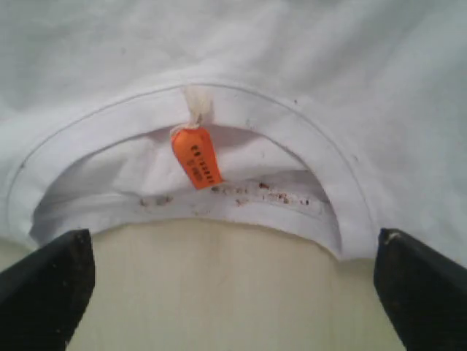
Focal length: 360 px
sideways move to the collar @ (220, 110) ... left 8 millimeters
the collar @ (220, 110) depth estimate ... 192 millimeters
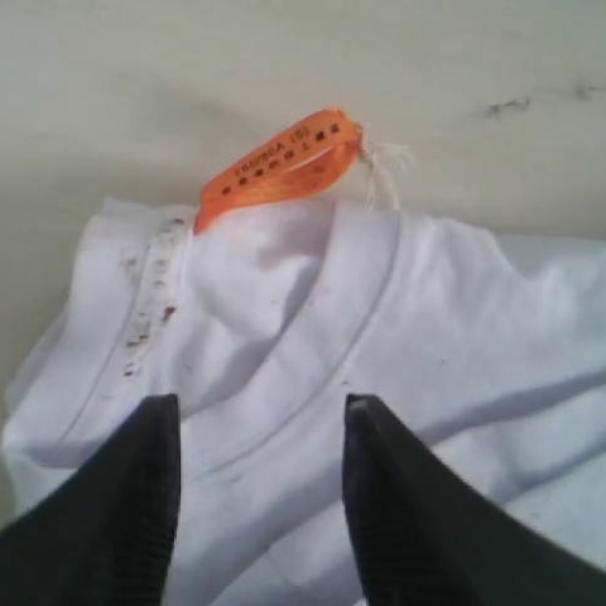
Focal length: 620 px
sideways move to the orange tag @ (278, 163) ... right 3 millimeters
the orange tag @ (278, 163) depth estimate ... 152 millimeters
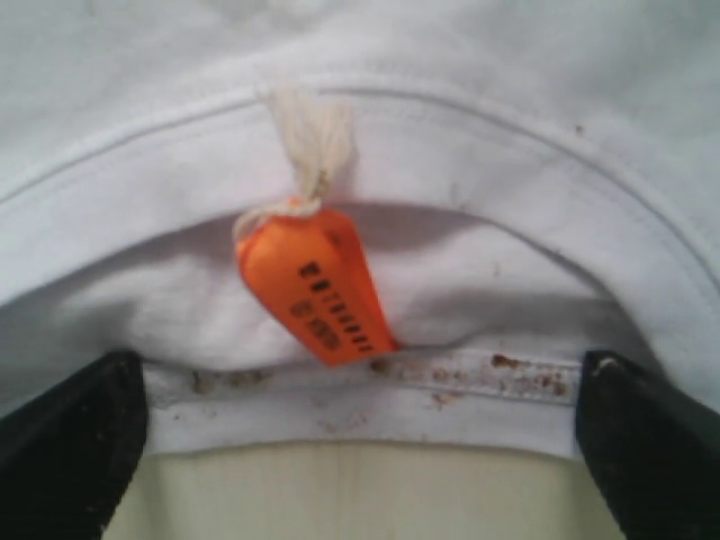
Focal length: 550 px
sideways move to the orange tag @ (309, 281) ... left 10 millimeters
the collar @ (371, 399) depth estimate ... 126 millimeters
